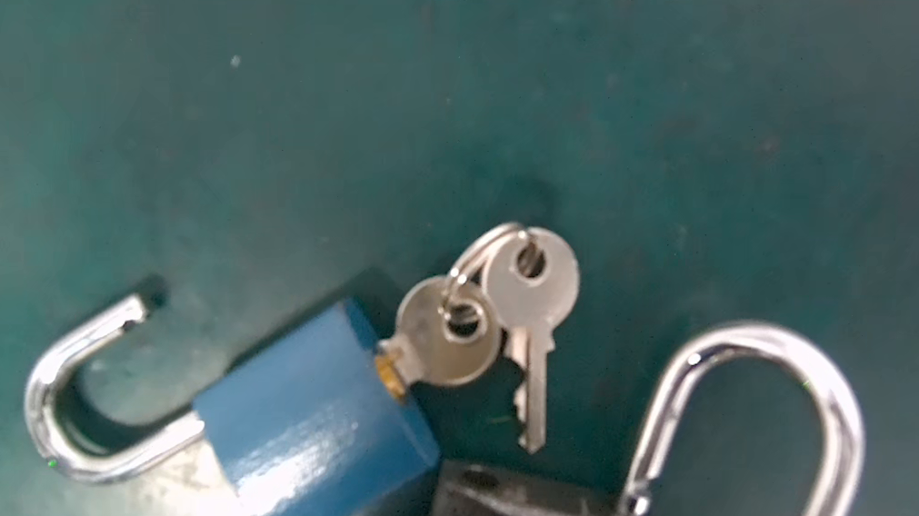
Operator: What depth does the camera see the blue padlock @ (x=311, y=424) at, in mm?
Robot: 81
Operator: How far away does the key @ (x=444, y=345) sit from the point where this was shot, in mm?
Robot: 84
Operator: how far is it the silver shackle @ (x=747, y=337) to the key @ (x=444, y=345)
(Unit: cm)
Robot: 4
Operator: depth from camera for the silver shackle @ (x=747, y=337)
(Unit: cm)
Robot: 8
